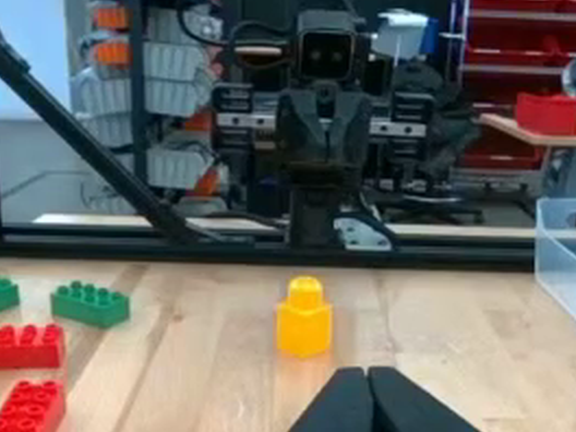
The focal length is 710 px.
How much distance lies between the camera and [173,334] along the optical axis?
1.888 ft

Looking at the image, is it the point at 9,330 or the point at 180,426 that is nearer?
the point at 180,426

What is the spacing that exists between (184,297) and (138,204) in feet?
0.415

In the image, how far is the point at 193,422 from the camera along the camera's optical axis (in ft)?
1.459

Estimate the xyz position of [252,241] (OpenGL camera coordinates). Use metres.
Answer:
(-0.039, -0.029, -0.769)

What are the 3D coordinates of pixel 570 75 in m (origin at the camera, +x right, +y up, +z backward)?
(1.036, 0.512, -2.626)

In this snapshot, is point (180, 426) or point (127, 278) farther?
point (127, 278)

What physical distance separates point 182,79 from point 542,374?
6.004 feet

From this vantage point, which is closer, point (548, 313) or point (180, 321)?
point (180, 321)

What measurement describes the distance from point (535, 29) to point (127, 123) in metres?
2.442

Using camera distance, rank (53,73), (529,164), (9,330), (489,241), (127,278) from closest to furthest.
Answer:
(9,330) < (127,278) < (489,241) < (529,164) < (53,73)

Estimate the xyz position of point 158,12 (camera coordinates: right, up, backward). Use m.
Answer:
(-0.394, 0.614, -2.195)

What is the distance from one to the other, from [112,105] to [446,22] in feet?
7.479

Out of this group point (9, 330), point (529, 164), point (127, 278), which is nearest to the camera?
point (9, 330)

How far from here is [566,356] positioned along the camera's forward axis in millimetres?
557

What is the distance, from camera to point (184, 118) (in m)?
2.266

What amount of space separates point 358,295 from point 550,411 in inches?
9.57

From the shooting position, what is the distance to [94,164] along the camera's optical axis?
27.39 inches

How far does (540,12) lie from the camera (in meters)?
3.709

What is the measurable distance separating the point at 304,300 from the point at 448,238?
1.039ft

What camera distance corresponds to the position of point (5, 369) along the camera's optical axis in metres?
0.506

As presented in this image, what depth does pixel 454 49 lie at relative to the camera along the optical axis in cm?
375.7

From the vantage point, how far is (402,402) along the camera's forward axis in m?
0.089
